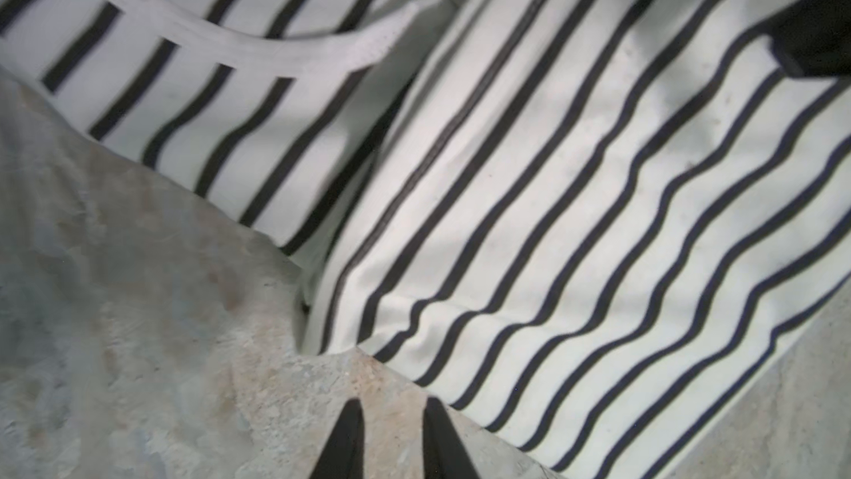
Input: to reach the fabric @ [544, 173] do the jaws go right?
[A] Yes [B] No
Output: [A]
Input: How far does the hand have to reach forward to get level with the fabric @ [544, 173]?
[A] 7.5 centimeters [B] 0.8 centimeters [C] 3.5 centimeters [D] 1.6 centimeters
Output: [A]
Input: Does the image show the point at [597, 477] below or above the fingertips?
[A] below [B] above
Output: [A]
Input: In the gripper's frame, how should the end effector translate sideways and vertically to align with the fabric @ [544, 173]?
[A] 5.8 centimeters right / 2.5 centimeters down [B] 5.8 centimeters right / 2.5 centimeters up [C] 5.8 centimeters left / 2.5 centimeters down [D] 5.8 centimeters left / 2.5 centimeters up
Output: [B]
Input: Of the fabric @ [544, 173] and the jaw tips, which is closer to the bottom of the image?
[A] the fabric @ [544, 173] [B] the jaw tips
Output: [B]
